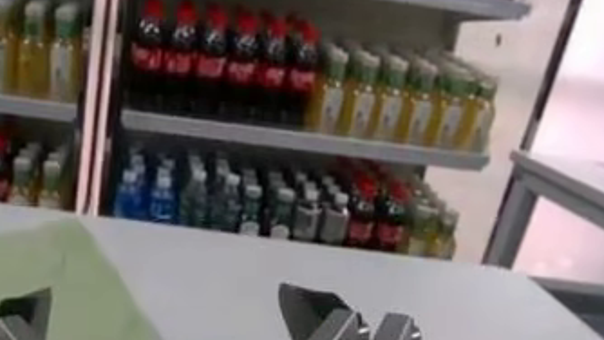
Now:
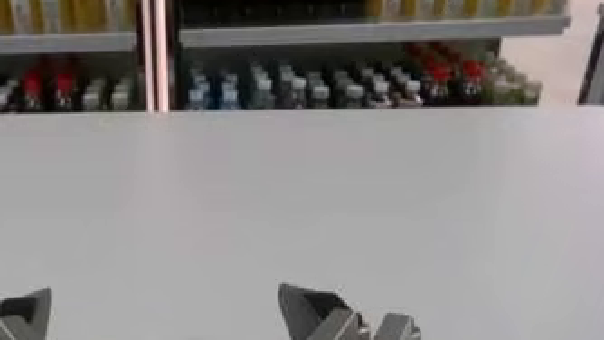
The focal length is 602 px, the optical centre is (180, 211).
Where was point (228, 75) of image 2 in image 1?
[165, 159]
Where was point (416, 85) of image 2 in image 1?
[345, 198]
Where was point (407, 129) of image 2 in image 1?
[325, 267]
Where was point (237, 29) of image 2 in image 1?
[179, 119]
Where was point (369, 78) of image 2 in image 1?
[302, 184]
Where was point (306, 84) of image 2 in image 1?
[240, 181]
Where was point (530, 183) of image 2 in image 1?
out of view
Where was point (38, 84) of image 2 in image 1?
out of view
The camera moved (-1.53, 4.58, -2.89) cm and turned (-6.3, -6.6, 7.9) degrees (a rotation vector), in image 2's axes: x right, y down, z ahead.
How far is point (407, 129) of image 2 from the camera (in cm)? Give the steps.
Same point in image 1: (325, 267)
Lens distortion: small
Without the rotation = (325, 267) rotated by (6.3, 6.6, -7.9) degrees = (402, 176)
Parallax in y = 176 - 129 = 47 px
Pixels from centre = 176 - 211 = -35 px
Depth = (focal length * move down - pixels from centre * move ahead) / parallax = (602 * 4.58 - (-35) * (-2.89)) / 47 = (2757.16 - 101.15) / 47 = 2656.01 / 47 = 56.5 cm
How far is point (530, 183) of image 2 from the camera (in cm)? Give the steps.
Same point in image 1: out of view, so can't triangulate
Estimated depth ≈ 44.6 cm
